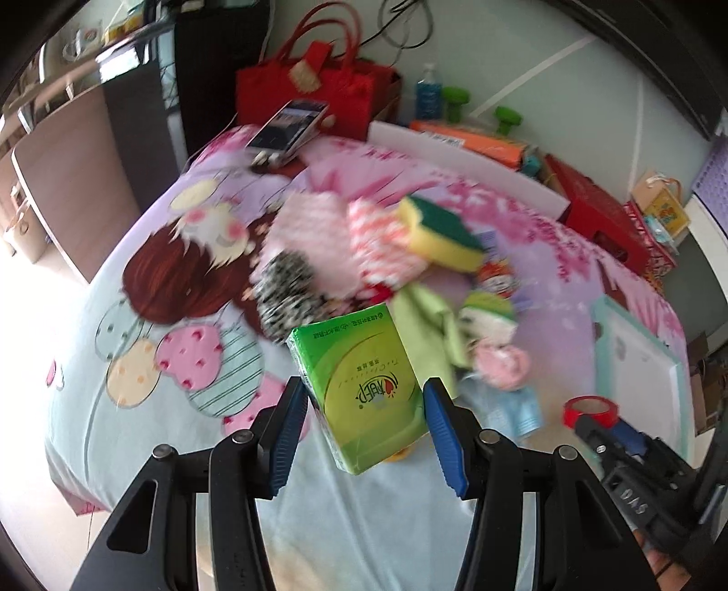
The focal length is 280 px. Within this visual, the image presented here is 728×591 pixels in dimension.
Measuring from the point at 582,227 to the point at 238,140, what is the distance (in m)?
0.702

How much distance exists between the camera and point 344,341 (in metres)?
0.110

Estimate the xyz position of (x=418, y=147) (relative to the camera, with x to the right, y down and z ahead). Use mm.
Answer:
(99, -293, 426)

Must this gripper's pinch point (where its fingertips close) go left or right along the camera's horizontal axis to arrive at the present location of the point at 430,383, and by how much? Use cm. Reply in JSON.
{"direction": "right", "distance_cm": 2.7}

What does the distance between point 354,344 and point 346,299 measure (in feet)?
0.459

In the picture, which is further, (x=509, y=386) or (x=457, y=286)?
(x=457, y=286)

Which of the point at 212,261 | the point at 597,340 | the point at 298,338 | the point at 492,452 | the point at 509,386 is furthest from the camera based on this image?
the point at 597,340

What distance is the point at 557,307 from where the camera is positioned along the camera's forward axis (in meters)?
0.293

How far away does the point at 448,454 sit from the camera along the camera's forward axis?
3.06 inches

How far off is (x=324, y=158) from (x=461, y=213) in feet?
0.708

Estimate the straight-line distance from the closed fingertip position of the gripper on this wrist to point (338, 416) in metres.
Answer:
0.031

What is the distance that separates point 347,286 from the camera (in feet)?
0.800

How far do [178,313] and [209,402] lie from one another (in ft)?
0.285

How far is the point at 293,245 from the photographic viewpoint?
25.9 cm

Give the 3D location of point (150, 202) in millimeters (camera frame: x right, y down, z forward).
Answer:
(-592, -308, 570)

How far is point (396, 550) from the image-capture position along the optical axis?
5.75 inches

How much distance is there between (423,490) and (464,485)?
14.1 cm

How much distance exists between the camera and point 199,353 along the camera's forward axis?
0.199 meters

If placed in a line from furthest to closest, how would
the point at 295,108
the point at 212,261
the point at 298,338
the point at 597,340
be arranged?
1. the point at 295,108
2. the point at 597,340
3. the point at 212,261
4. the point at 298,338

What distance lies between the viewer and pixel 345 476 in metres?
0.174

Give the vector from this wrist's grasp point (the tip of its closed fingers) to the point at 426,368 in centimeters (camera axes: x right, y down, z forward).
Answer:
(4.6, 0.5, 6.8)

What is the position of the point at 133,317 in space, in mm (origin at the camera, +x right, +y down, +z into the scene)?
(-209, 4, 193)

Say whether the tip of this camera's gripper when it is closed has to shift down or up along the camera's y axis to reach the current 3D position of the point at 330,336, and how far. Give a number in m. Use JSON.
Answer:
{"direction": "up", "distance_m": 0.026}

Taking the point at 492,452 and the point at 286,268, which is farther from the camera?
the point at 286,268

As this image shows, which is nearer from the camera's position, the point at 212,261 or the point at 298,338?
the point at 298,338

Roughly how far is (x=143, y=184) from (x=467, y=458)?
854 mm

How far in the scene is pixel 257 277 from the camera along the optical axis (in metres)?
0.246
